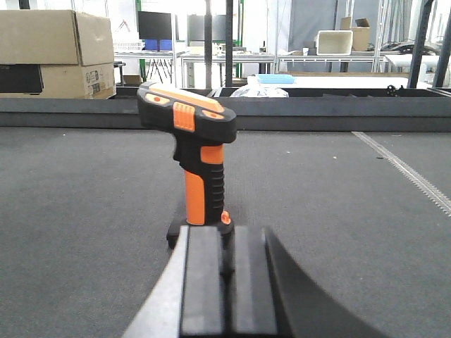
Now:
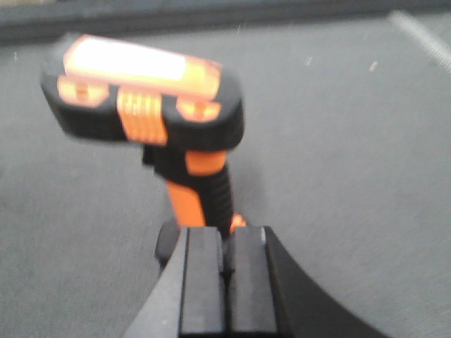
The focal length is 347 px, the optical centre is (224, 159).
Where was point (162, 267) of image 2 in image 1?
[170, 246]
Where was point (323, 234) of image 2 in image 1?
[286, 237]
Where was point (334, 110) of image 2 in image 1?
[303, 178]
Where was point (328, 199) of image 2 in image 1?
[292, 221]
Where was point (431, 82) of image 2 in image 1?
[375, 168]
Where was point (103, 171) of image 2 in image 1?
[129, 198]
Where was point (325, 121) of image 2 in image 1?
[295, 183]
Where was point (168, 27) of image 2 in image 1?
hidden
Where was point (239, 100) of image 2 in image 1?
[235, 117]
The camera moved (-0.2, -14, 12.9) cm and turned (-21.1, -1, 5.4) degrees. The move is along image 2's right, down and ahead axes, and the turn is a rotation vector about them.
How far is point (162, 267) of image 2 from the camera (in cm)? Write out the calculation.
Match in image 1: (170, 246)
Lens distortion: small
Corrected for the turn = (170, 246) rotated by (21.1, 1, -5.4) degrees = (180, 121)
Disparity in y = 121 - 267 = -146 px
Pixels from centre = 121 - 159 = -38 px
Depth = (focal length * move down - pixels from centre * move ahead) / disparity = (347 * (-14) - (-38) * 12.9) / (-146) = (-4858 - (-490.2)) / (-146) = -4367.8 / (-146) = 29.9 cm
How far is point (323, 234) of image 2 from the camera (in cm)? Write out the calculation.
Match in image 1: (286, 237)
Lens distortion: small
Corrected for the turn = (286, 237) rotated by (21.1, 1, -5.4) degrees = (293, 101)
Disparity in y = 101 - 234 = -133 px
Pixels from centre = 101 - 159 = -58 px
Depth = (focal length * move down - pixels from centre * move ahead) / disparity = (347 * (-14) - (-58) * 12.9) / (-133) = (-4858 - (-748.2)) / (-133) = -4109.8 / (-133) = 30.9 cm
